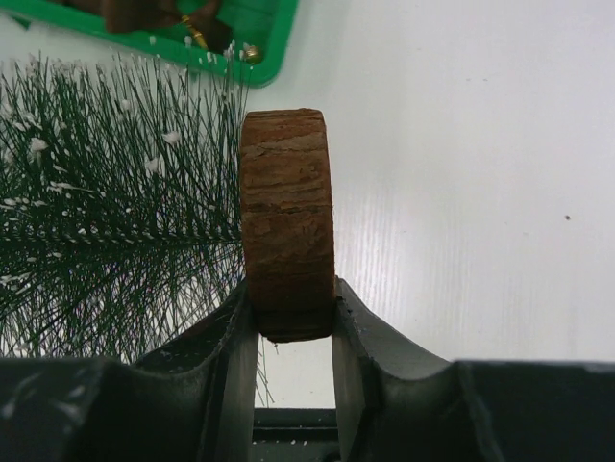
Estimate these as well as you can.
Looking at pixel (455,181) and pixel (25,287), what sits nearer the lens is pixel (25,287).
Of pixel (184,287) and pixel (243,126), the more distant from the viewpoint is pixel (184,287).
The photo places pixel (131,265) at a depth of 14 centimeters.
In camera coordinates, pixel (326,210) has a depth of 11 centimeters.
